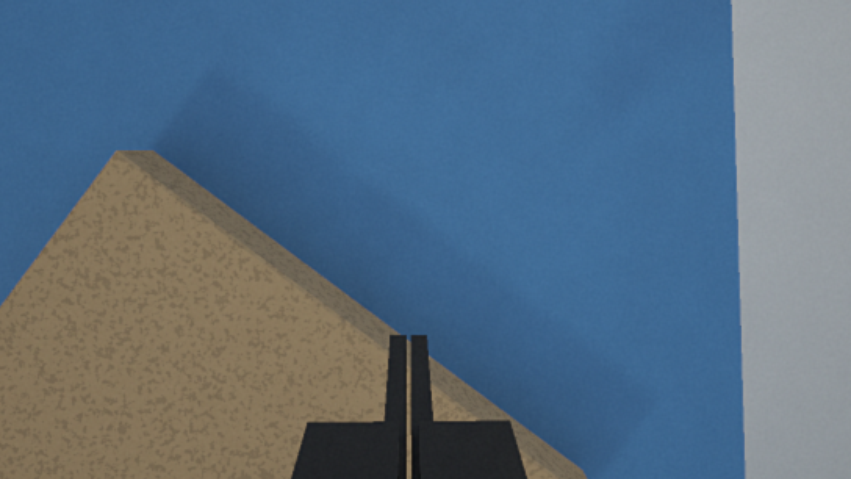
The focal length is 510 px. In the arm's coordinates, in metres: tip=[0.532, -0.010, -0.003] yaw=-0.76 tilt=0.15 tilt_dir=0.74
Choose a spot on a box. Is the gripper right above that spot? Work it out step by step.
Box: pixel (171, 387)
Going straight down, the gripper lands at: (406, 303)
Offset right in the image ~ -0.064 m
Offset up in the image ~ -0.015 m
Image right, in the arm's axes = (cos(yaw), sin(yaw)) = (cos(-0.76), sin(-0.76)) = (0.725, -0.689)
Image up, in the arm's axes = (-sin(yaw), cos(yaw)) = (0.689, 0.725)
Move = offset right * image right + offset up * image up = -0.064 * (0.725, -0.689) + (-0.015) * (0.689, 0.725) = (-0.057, 0.033) m
Goal = tip + move = (0.532, -0.010) + (-0.057, 0.033) = (0.475, 0.023) m
Distance to move = sqrt((-0.057)**2 + 0.033**2) = 0.066 m
Lined up (within 0.02 m)? 0.066 >= 0.02, so no
